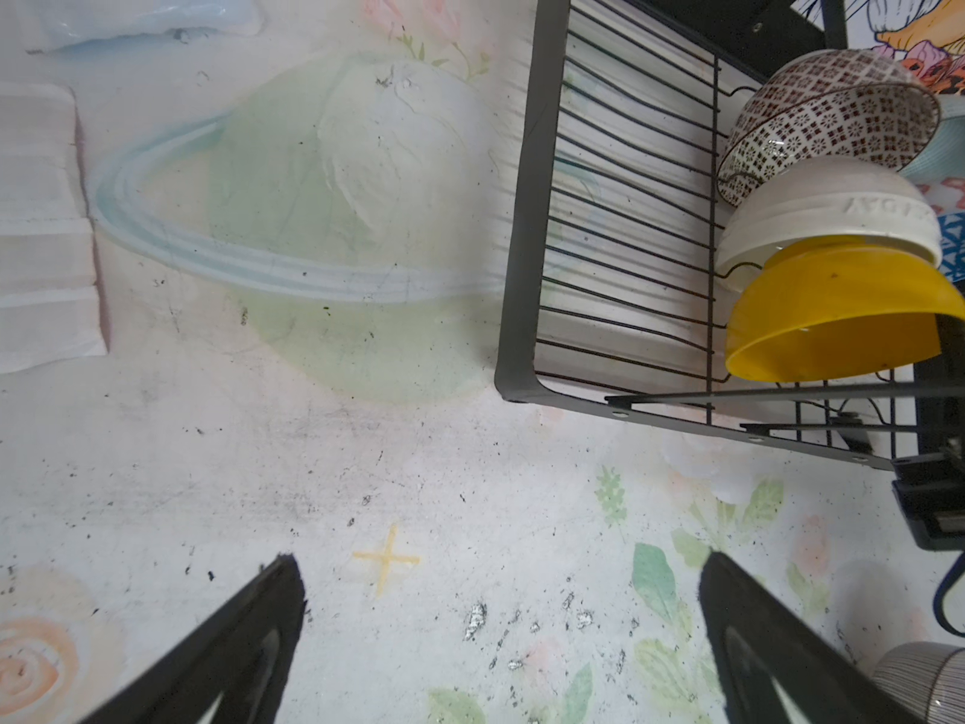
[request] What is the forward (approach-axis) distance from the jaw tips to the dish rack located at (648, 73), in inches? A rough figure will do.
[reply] Around 12 inches forward.
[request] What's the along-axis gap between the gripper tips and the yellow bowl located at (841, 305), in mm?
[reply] Close to 120 millimetres.
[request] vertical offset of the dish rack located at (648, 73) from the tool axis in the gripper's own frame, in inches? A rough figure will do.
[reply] You'd move 5 inches up.
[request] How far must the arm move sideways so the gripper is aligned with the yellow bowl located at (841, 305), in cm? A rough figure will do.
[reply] Around 17 centimetres to the right.
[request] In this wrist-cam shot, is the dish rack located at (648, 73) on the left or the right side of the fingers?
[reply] From what I can see, right.
